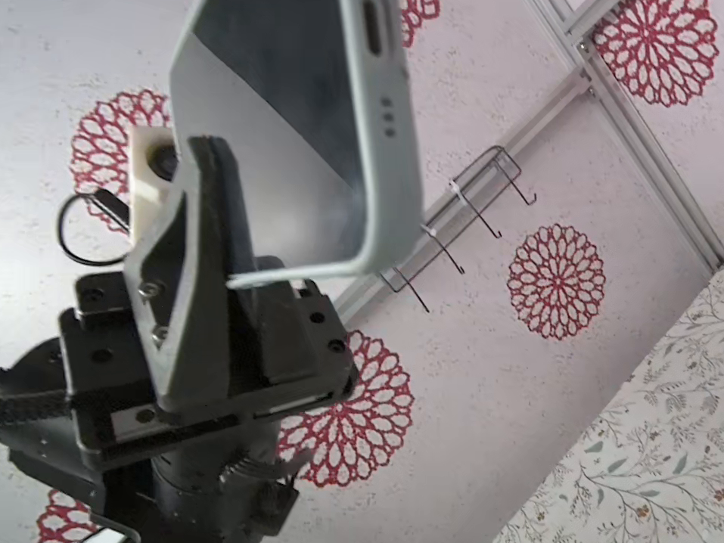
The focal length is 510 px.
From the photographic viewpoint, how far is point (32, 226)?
0.720 metres

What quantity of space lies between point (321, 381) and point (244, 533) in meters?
0.131

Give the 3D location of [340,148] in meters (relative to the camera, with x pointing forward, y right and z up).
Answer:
(0.094, -0.002, 0.020)

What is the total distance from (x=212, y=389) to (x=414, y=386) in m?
0.570

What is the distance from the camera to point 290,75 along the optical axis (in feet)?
0.365

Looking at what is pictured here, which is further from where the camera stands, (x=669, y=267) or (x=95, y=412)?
(x=669, y=267)

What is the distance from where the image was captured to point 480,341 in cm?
74.7

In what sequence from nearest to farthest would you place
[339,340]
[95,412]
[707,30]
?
[95,412]
[339,340]
[707,30]

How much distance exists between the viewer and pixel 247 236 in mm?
173

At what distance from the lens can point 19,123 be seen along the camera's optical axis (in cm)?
72.2

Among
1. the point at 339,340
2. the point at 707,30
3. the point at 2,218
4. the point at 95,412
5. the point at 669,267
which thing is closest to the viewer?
the point at 95,412

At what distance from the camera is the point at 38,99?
0.724 meters

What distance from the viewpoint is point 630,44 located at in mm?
674

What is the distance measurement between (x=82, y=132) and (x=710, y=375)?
81.7 cm

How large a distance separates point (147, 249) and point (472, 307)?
1.939 ft

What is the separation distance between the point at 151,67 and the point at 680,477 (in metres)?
0.776

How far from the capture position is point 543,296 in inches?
29.72

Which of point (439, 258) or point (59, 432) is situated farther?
point (439, 258)

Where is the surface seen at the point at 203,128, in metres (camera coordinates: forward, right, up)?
(0.184, -0.046, 0.041)

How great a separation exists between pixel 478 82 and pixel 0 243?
0.621 m

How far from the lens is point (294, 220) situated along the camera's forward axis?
0.124 m

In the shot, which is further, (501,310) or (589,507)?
(501,310)

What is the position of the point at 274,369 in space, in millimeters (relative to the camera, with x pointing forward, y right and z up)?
(205, -30, -36)
